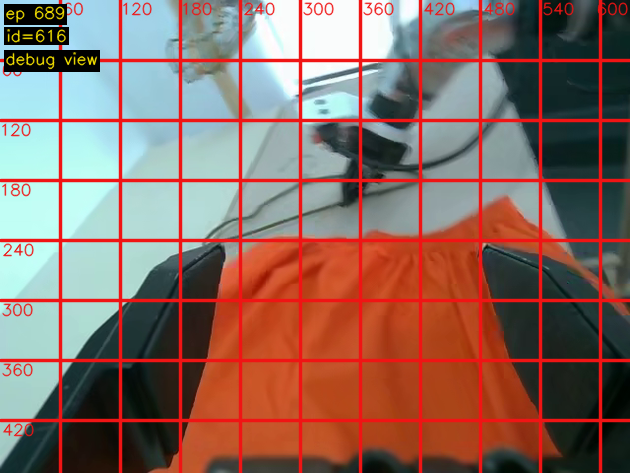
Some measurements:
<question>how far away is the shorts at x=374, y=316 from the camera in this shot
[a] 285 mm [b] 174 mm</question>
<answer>a</answer>
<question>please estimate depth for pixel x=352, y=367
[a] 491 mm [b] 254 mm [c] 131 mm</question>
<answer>b</answer>
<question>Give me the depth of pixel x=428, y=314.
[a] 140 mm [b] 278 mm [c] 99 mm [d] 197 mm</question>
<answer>b</answer>
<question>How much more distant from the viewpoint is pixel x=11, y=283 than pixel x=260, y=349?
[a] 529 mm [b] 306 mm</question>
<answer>b</answer>
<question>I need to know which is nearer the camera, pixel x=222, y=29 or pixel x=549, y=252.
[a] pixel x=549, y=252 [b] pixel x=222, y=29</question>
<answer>a</answer>
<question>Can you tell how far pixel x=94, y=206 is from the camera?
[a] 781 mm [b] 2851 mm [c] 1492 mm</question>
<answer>a</answer>
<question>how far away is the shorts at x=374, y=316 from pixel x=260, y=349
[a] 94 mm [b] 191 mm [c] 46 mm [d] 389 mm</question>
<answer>a</answer>
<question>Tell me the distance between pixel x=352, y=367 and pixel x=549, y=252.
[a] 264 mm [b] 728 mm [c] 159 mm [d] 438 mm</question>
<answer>c</answer>
